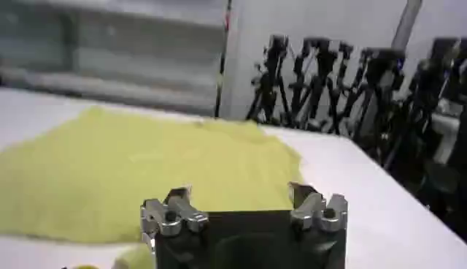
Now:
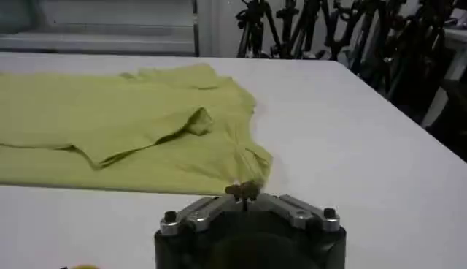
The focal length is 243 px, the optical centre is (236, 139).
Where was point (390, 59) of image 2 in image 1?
[386, 136]
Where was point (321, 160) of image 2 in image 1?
[350, 232]
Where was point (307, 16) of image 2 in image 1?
[314, 90]
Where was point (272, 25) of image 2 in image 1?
[283, 94]
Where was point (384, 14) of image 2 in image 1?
[380, 97]
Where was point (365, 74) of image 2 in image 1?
[363, 145]
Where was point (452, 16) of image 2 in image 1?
[439, 104]
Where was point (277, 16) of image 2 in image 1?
[288, 87]
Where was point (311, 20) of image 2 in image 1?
[317, 93]
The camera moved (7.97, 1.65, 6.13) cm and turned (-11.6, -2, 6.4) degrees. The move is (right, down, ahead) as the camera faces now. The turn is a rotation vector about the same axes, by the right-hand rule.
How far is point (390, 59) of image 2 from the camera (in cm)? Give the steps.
Same point in image 1: (386, 136)
Lens distortion: small
With the camera's turn undone = (386, 136) rotated by (11.6, 2, -6.4) degrees = (399, 67)
Shift in x = 399 - 390 = 9 px, too small to triangulate
Depth by eye ≈ 103.3 cm
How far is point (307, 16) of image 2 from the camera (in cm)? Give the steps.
Same point in image 1: (314, 90)
Lens distortion: small
With the camera's turn undone = (314, 90) rotated by (11.6, 2, -6.4) degrees = (320, 25)
Shift in x = 320 - 307 = 13 px
Pixels from centre = 320 - 236 = 84 px
Depth = (focal length × move right - pixels from centre × move ahead) / shift = (243 × 7.97 - 84 × 6.13) / 13 = (1936.71 - 514.92) / 13 = 1421.79 / 13 = 109.4 cm
